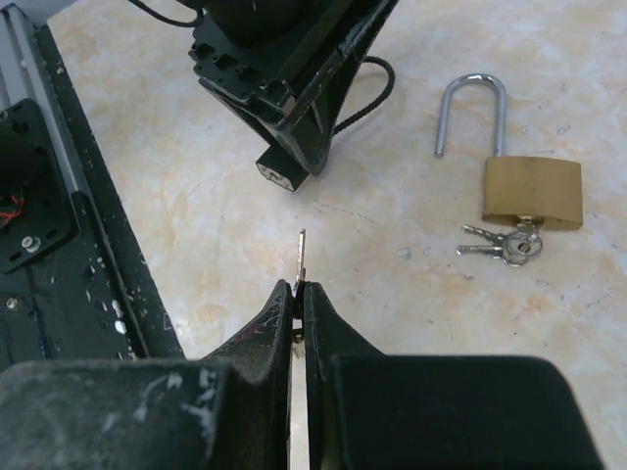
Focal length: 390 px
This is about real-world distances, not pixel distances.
How far off is point 75,92 from point 27,144? Round it. Estimated: 10 cm.
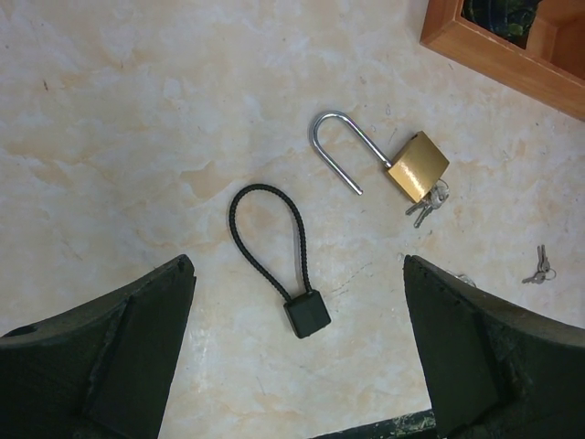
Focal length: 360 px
How far off is point 276,155 from point 242,105? Round it. Estimated: 5 cm.
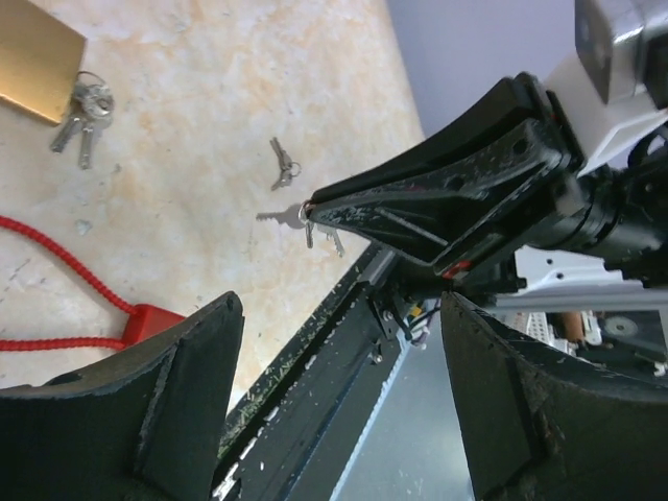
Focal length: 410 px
How far off is point 97,141 from point 52,311? Round it. Estimated: 10 cm.
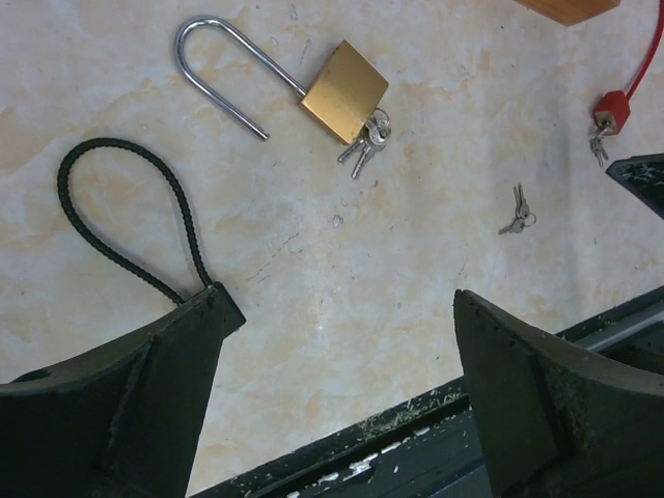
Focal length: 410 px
How far off is point 29,338 from point 623,220? Round it. Estimated: 56 cm.
